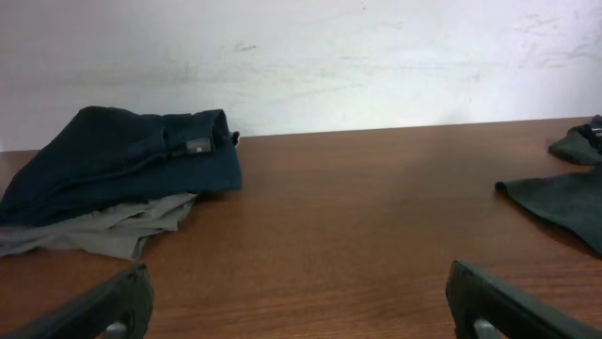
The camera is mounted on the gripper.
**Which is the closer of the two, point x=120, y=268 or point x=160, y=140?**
point x=120, y=268

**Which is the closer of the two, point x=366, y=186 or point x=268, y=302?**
point x=268, y=302

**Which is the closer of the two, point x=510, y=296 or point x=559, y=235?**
point x=510, y=296

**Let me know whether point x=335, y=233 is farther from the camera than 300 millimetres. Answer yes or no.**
Yes.

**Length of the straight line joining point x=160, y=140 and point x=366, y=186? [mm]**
290

